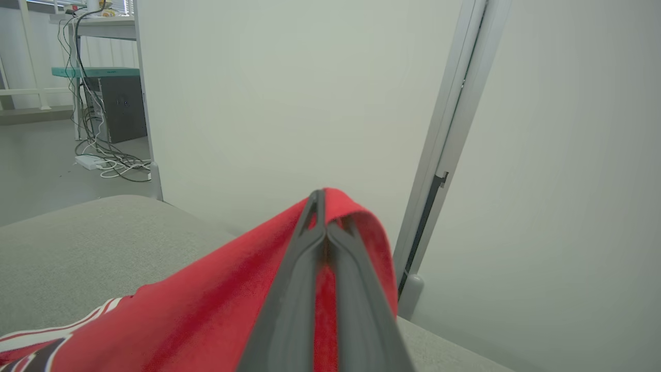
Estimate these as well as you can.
Tell me how far into the scene the point at (199, 237) sits, measured from the camera. Tell me briefly.
I'd say 0.431 m.
What is the true 3D distance from the point at (588, 164) to the point at (199, 237)? Tell me briefly.
It's about 0.645 m.
I need to know: is the point at (111, 253) nearer the camera than the point at (67, 305) is? Answer yes or no.
no
